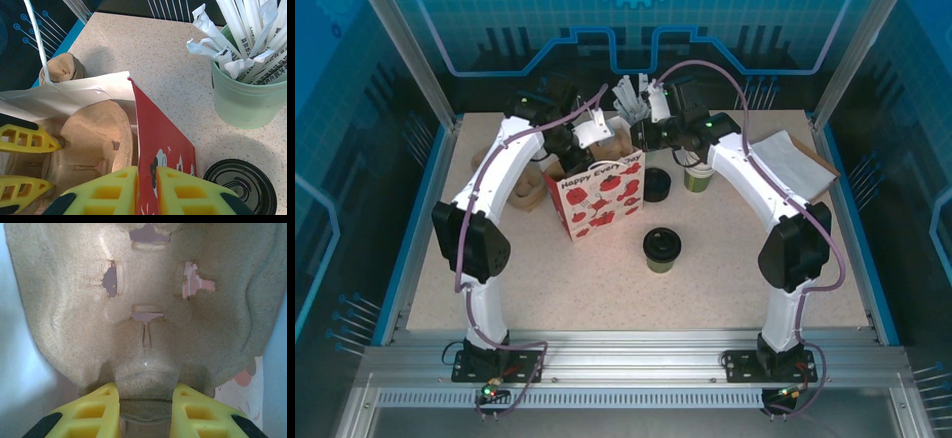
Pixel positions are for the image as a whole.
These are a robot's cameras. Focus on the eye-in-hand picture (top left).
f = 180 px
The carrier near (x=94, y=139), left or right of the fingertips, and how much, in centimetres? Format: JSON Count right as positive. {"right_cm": -5.2}
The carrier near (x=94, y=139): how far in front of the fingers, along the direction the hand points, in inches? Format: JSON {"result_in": 3.1}
